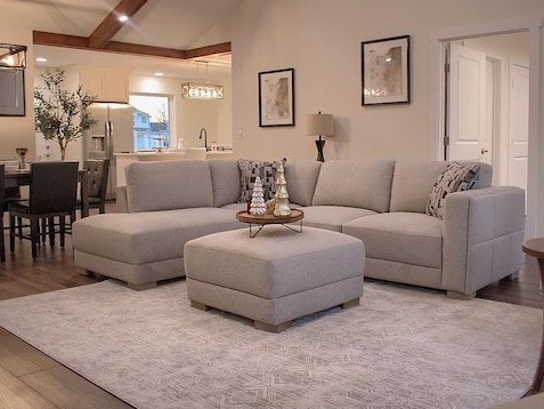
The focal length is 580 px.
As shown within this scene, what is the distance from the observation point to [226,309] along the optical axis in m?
3.45

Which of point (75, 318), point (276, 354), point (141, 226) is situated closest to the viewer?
point (276, 354)

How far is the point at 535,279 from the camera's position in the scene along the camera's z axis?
4.32 m

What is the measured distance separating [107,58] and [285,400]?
8.49 metres

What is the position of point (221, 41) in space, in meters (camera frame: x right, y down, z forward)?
(-0.71, -2.30, 8.27)

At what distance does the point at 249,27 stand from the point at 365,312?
529 centimetres

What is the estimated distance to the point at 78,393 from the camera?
8.26ft

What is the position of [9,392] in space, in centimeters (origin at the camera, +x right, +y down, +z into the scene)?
(-111, 79, 254)

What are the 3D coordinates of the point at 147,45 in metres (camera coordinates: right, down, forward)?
(-1.83, -2.34, 8.64)

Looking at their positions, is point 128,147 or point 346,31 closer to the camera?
point 346,31

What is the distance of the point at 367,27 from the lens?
6.46 metres

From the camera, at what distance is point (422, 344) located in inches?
117

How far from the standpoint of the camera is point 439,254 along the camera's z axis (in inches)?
151

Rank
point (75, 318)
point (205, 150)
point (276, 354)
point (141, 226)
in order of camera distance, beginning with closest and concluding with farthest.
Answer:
point (276, 354) → point (75, 318) → point (141, 226) → point (205, 150)

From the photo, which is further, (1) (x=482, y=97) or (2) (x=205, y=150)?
(2) (x=205, y=150)

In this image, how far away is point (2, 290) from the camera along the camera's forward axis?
14.1 feet

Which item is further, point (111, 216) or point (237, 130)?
point (237, 130)

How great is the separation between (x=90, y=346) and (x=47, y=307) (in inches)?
35.2

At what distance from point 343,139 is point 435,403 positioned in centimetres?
476

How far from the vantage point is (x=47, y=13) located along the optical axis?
735 centimetres

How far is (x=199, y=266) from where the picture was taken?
3.61 meters

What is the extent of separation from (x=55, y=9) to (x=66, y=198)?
2.94 m

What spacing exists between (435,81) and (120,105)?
6718 millimetres
